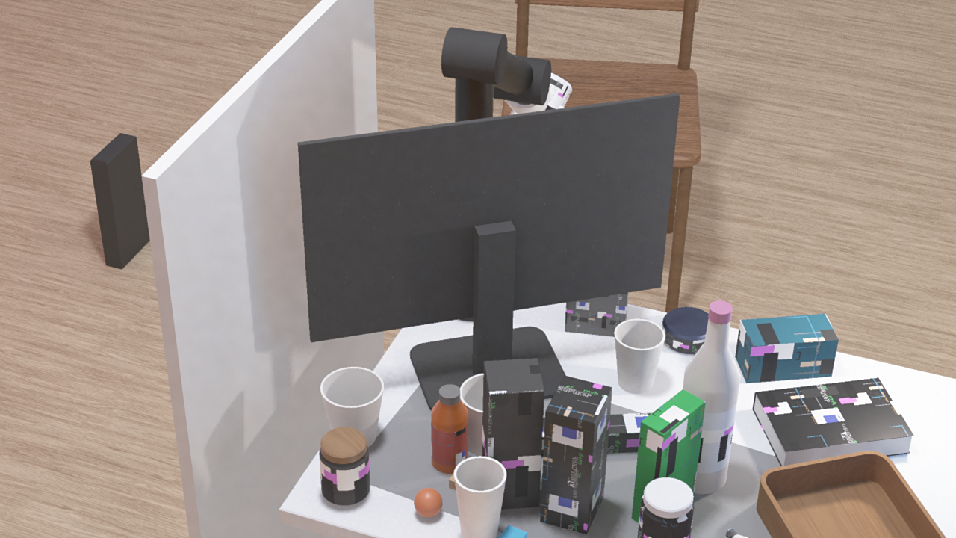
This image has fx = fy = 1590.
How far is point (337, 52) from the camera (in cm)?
237.6
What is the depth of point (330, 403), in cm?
224.7
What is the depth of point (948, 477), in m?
2.275
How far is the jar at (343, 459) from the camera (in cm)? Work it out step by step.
Actual span ≈ 10.9 cm
Edge pixels: (342, 427), (346, 505)
Apparent span = √((346 − 342)² + (505 − 427)²) = 78 px
Distance from the camera = focal length × actual span / apparent span = 1590 × 10.9 / 78 = 222.2 cm
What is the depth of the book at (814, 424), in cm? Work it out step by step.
Actual span ≈ 20.3 cm
Edge pixels: (763, 430), (901, 414)
Apparent span = √((901 − 763)² + (430 − 414)²) = 139 px
Distance from the camera = focal length × actual span / apparent span = 1590 × 20.3 / 139 = 232.2 cm
